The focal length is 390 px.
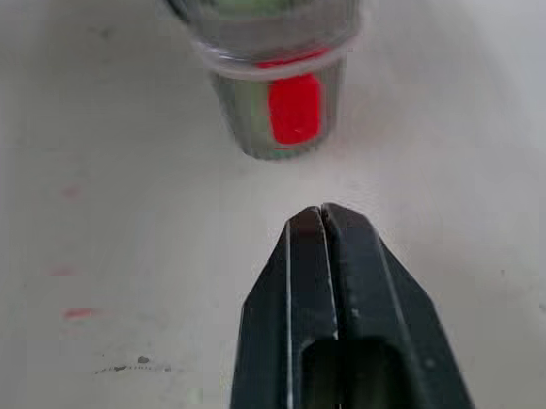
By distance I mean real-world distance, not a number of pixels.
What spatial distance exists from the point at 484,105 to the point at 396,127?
4.0cm

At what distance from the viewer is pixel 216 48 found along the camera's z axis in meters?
0.123

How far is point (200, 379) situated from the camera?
132mm

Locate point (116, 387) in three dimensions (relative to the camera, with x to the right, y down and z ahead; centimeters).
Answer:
(-5.3, 6.2, 13.4)

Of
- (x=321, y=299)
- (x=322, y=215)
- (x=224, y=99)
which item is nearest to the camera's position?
(x=321, y=299)

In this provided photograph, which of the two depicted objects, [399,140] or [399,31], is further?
[399,31]

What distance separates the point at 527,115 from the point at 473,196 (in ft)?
0.156

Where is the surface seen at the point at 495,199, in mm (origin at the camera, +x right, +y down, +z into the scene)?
(84, -2, 144)

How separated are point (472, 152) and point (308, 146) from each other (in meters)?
0.066

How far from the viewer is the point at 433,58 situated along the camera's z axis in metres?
0.178

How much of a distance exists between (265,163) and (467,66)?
0.103 metres

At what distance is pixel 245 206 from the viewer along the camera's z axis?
156mm

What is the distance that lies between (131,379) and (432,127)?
0.149 meters

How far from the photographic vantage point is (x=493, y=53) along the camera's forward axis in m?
0.176

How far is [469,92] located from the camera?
0.167 meters

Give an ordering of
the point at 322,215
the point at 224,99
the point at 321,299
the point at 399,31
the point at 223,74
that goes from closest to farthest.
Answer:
the point at 321,299 → the point at 322,215 → the point at 223,74 → the point at 224,99 → the point at 399,31

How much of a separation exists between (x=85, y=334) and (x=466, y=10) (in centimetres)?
22.4

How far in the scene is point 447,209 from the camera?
0.145 meters

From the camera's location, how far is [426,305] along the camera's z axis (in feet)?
0.209

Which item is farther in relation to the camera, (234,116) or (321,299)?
(234,116)

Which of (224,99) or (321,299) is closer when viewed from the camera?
(321,299)

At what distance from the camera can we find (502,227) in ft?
0.458

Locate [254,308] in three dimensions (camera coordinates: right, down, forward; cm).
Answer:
(-0.3, 1.7, 6.7)
